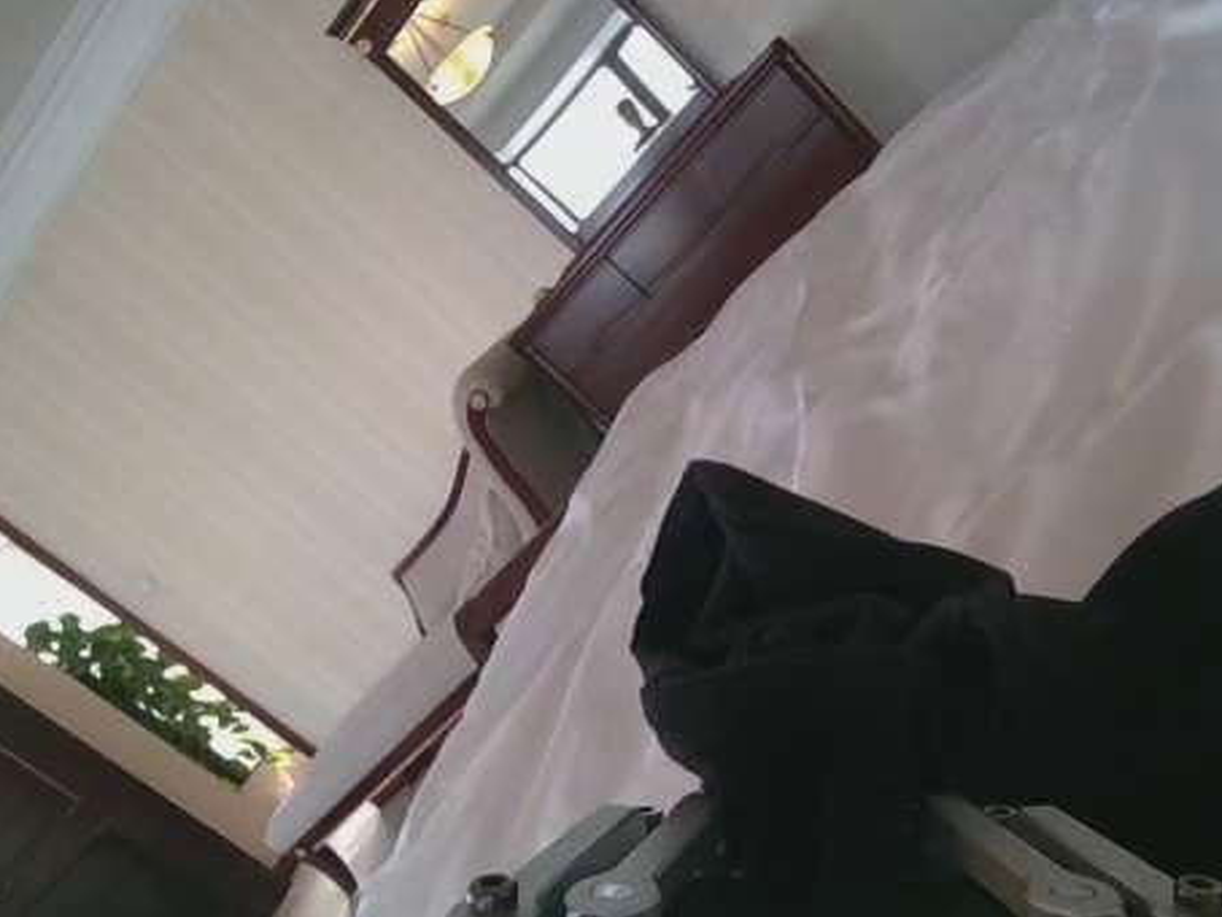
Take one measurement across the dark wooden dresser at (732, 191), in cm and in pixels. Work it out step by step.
Physical size: about 113.0 cm
Edge pixels: (551, 373), (831, 93)
Apparent size = sqrt((831 - 551)^2 + (373 - 93)^2) = 396 px
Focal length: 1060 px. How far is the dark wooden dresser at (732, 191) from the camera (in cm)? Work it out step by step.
Depth = focal length * physical size / apparent size = 1060 * 113.0 / 396 = 302.5 cm
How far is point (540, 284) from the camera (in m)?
3.555
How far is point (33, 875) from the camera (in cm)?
410.1
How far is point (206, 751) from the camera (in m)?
5.138
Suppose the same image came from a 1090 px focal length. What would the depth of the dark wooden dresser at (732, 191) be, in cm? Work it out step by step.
Depth = focal length * physical size / apparent size = 1090 * 113.0 / 396 = 311.0 cm
